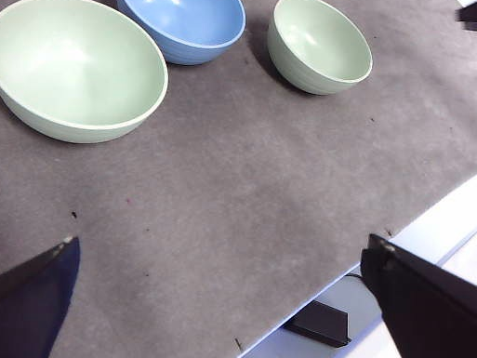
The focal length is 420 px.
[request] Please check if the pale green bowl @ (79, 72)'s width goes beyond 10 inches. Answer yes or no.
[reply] no
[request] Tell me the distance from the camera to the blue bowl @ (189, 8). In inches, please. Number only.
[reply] 19.4
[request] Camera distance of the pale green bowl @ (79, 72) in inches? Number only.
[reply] 15.2
